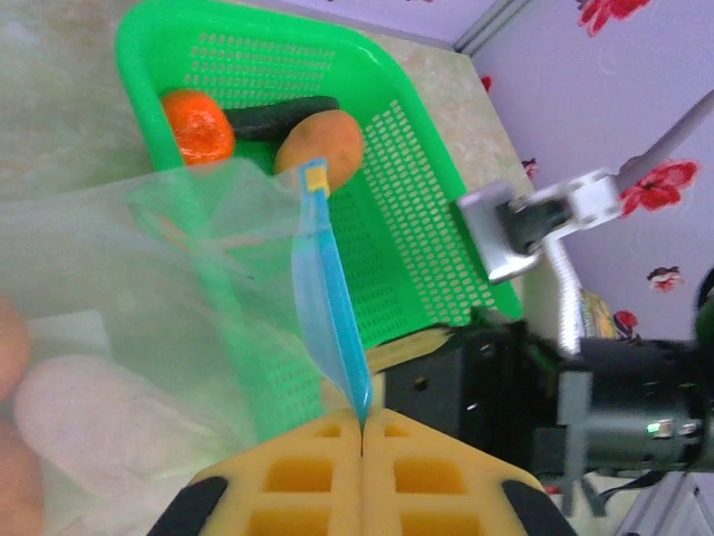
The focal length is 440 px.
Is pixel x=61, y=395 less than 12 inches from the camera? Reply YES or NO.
YES
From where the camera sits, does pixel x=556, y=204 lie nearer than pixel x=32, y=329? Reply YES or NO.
YES
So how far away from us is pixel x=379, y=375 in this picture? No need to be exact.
7 inches
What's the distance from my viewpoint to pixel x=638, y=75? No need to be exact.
24 inches
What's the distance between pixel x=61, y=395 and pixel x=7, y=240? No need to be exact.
4 inches
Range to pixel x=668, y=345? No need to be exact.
7 inches
